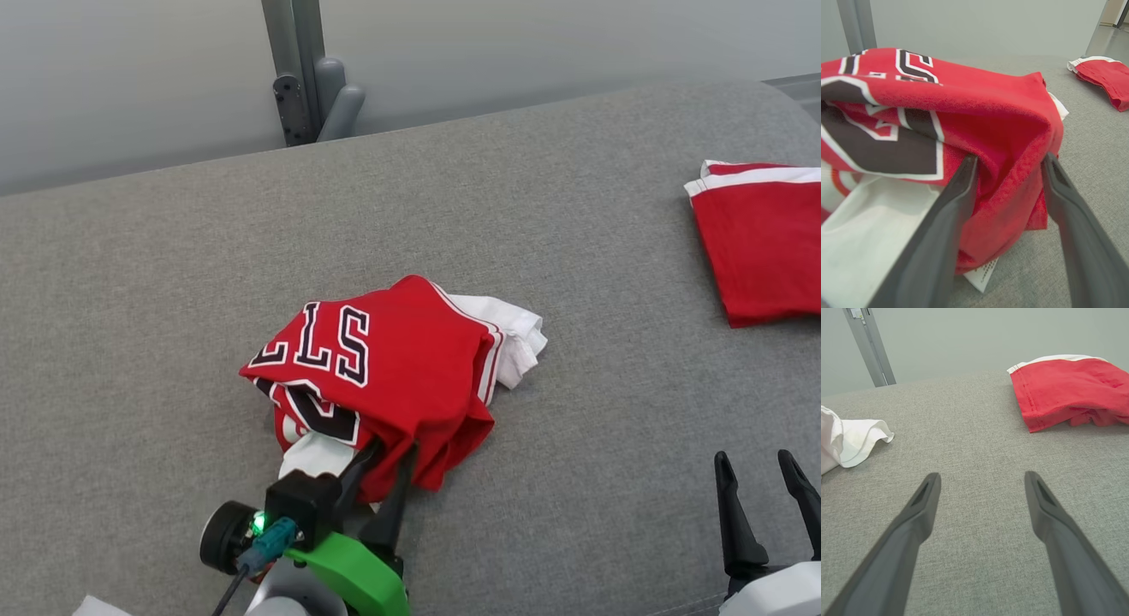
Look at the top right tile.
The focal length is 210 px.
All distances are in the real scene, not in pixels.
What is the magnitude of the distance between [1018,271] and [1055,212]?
3.33 inches

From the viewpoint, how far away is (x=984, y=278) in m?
0.14

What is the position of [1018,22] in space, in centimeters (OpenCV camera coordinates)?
(16.2, -49.4, 74.6)

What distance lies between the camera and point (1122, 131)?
27.3 centimetres

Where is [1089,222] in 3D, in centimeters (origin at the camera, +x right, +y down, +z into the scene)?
(3.8, 2.3, 6.6)

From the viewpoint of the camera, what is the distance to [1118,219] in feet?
0.58

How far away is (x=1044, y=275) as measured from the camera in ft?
0.46

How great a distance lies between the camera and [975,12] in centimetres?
65.4

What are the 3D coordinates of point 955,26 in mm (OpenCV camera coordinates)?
(-61, -409, 661)

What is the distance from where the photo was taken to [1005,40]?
781mm

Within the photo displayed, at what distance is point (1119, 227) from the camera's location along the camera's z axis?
0.17m

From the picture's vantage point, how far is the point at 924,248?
6.5 centimetres

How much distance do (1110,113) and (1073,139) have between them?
0.395 ft

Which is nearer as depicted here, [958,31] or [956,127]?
[956,127]

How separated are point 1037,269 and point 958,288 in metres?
0.06

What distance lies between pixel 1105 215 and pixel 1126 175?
73 mm

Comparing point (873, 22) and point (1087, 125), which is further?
point (873, 22)

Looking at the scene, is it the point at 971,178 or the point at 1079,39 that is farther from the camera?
the point at 1079,39

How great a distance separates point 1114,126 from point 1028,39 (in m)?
0.69

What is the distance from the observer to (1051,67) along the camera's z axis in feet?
1.32

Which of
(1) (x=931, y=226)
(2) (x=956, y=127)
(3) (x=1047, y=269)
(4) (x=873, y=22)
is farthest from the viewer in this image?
(4) (x=873, y=22)

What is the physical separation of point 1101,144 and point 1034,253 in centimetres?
17.1

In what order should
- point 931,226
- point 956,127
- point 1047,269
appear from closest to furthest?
point 931,226, point 956,127, point 1047,269
